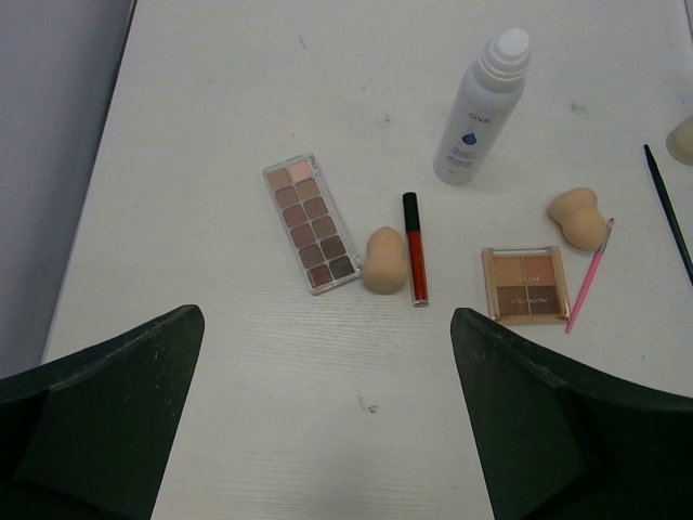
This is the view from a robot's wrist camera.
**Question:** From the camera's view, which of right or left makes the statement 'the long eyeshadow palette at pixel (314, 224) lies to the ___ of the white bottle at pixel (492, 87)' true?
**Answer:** Left.

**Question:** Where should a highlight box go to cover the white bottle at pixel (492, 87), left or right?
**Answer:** Right.

